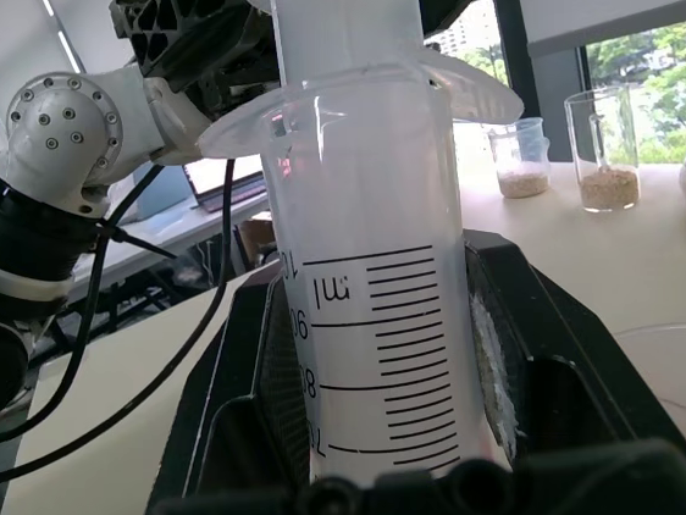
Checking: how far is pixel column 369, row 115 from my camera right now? ~7.7 cm
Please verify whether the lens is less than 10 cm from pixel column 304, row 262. Yes
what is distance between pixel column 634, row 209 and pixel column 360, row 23 ~53.7 cm
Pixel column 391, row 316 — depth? ~7.8 cm
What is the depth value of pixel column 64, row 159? ~22.3 cm
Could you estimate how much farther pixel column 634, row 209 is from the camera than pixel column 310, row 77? ~43.7 cm
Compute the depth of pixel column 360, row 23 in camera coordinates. ~8.0 cm
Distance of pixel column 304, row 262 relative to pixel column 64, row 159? ~19.6 cm
